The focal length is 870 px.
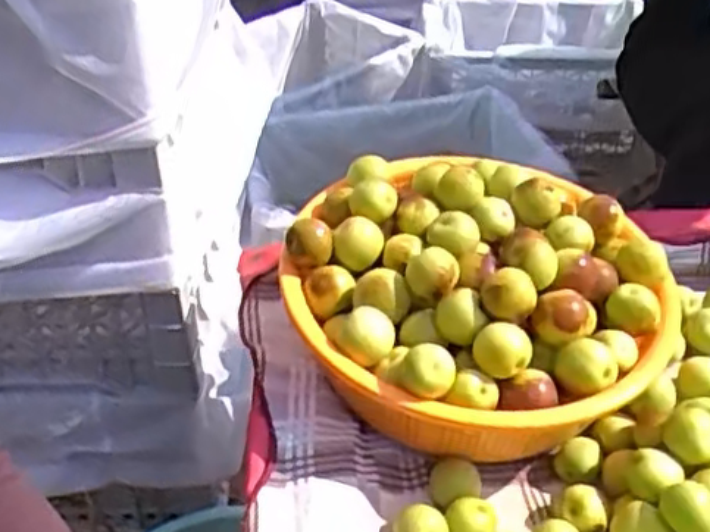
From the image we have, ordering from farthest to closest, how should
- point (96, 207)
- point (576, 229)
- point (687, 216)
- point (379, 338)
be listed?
point (687, 216) → point (96, 207) → point (576, 229) → point (379, 338)

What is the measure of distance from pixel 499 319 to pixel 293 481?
0.537 ft

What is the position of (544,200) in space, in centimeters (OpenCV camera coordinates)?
(13.3, -4.6, 61.1)

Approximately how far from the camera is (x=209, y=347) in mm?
914

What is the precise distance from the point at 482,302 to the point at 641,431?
0.135 m

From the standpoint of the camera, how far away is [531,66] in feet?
5.035

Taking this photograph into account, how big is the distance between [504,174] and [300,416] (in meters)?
0.240

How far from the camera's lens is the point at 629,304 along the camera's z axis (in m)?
0.569

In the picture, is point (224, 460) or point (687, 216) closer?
point (687, 216)

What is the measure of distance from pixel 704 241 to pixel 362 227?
33.4cm

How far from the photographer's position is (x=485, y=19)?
2021mm

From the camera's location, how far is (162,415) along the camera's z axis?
840 mm

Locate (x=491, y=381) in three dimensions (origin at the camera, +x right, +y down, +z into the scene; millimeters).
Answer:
(83, 70, 530)

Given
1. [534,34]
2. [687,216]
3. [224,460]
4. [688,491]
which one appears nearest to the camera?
[688,491]

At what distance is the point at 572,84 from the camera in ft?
5.079

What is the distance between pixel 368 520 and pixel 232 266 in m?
0.514

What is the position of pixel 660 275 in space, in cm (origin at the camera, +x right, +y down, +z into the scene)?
(20.9, 0.7, 59.7)

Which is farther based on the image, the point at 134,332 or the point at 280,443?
the point at 134,332

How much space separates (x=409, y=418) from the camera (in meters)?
0.519

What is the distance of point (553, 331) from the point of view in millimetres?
546

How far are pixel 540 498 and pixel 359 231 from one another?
215 millimetres

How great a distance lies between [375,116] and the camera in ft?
4.500

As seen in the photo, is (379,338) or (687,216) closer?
(379,338)
